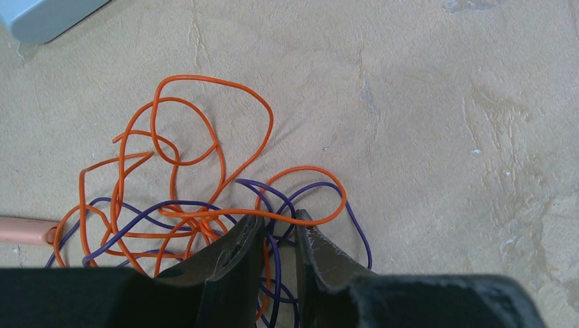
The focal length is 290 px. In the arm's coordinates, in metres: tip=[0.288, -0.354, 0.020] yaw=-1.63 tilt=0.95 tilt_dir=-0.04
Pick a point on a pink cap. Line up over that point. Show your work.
Pink cap: at (20, 230)
Spot straight below the gripper: (278, 216)
Offset right in the image ≈ -0.130 m
Offset up in the image ≈ -0.007 m
Image right, in the arm's axes = (cos(yaw), sin(yaw)) = (cos(-1.63), sin(-1.63)) = (-0.059, -0.998)
Image up, in the arm's axes = (-sin(yaw), cos(yaw)) = (0.998, -0.059)
Move = offset right × image right + offset up × image up = -0.130 × (-0.059, -0.998) + (-0.007) × (0.998, -0.059) = (0.001, 0.130) m
Target = tip + move = (0.288, -0.354) + (0.001, 0.130) = (0.289, -0.224) m
Length of the move = √(0.001² + 0.130²) = 0.130 m
Lined up before moving (within 0.02 m)? 0.130 ≥ 0.02, so no
